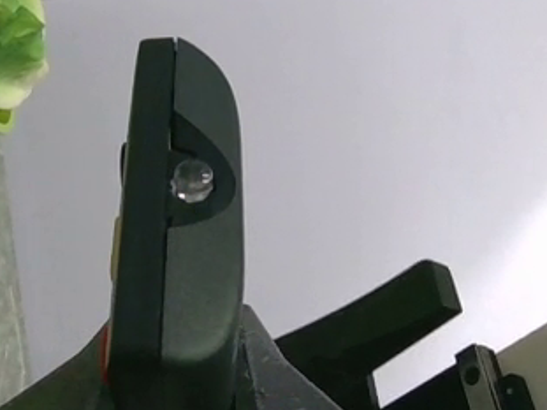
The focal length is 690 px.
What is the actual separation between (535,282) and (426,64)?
12.64 inches

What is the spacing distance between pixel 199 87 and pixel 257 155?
82.0 cm

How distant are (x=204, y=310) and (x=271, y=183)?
2.709ft

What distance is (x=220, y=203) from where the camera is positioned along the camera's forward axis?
79 mm

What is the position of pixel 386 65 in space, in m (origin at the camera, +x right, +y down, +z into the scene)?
(0.150, -0.187, 0.951)

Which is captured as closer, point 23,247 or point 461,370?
point 461,370

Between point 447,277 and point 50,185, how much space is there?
28.56 inches

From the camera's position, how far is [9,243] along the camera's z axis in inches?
31.40

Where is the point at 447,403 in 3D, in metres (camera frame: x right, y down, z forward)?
(0.061, 0.071, 0.247)

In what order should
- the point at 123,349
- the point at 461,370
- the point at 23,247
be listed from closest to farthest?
the point at 123,349, the point at 461,370, the point at 23,247

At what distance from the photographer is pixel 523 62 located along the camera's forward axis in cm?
96.8

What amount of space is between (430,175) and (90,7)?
1.683ft

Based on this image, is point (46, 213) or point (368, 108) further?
point (368, 108)

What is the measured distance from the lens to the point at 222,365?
0.236 feet

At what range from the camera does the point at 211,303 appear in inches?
2.85

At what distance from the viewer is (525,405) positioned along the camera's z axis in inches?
8.85

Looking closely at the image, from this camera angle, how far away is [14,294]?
2.535ft

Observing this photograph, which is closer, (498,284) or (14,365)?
(14,365)

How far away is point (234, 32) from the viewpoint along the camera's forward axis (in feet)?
3.11

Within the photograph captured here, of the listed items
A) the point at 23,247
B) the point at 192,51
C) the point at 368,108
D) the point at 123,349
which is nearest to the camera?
the point at 123,349

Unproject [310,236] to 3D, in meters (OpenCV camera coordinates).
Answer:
(0.045, 0.041, 0.883)

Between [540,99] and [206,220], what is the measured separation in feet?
3.17

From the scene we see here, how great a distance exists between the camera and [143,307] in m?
0.07
